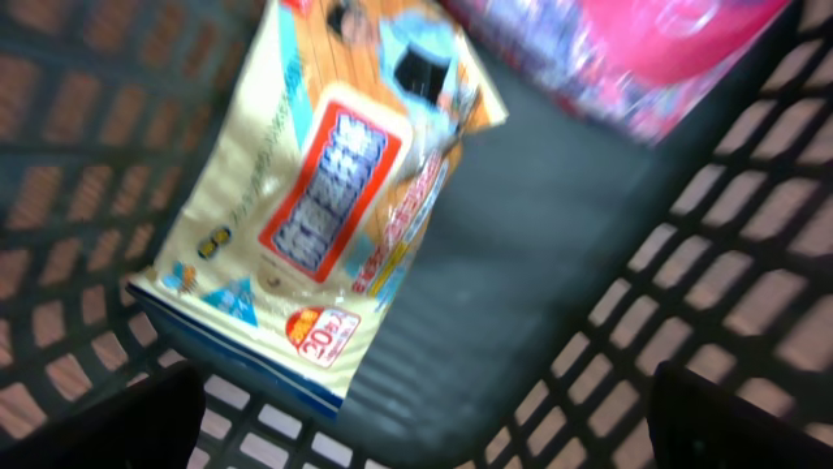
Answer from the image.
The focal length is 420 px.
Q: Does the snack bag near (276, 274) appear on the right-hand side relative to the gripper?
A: nope
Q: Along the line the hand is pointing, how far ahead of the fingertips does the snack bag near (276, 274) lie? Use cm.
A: The snack bag near (276, 274): 11.5 centimetres.
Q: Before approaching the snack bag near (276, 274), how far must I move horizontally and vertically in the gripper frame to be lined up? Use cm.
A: Go 7.2 centimetres left and 4.1 centimetres down.
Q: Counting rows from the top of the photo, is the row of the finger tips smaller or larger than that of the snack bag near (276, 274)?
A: The row number is larger for the finger tips.
